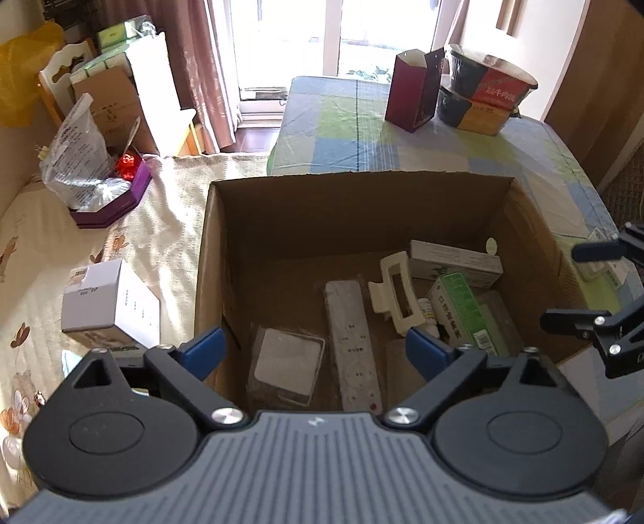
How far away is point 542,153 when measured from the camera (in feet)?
1.803

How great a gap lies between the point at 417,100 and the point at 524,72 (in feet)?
0.942

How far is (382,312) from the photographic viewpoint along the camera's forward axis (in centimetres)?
31.9

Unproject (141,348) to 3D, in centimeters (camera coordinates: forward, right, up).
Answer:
(47.2, -32.3, -16.8)

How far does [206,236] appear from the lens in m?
0.213

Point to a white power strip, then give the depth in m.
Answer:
[354,343], 0.284 m

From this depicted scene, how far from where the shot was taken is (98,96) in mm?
670

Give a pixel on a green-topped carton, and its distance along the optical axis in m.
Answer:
(459, 310), 0.265 m

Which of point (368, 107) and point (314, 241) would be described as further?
point (368, 107)

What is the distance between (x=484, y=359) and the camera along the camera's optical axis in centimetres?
8.3

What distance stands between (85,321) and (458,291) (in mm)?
537

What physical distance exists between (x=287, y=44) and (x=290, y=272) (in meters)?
1.673

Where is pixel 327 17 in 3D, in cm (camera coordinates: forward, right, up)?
(123.2, 6.2, 128.4)

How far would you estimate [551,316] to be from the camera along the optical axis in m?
0.146

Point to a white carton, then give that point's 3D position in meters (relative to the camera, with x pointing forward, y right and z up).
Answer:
(455, 262), at (0.318, 0.159, -0.006)

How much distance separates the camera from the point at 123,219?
725 mm

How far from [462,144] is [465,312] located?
409 mm

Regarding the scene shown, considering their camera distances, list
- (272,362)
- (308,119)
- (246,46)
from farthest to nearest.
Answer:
(246,46)
(308,119)
(272,362)

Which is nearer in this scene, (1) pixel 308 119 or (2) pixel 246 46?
(1) pixel 308 119

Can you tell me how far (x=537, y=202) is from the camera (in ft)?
1.471

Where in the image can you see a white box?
(107, 304)

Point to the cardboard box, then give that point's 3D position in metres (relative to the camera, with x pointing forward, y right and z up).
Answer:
(209,258), at (0.208, -0.076, 0.000)

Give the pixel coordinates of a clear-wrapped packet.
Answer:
[288, 369]
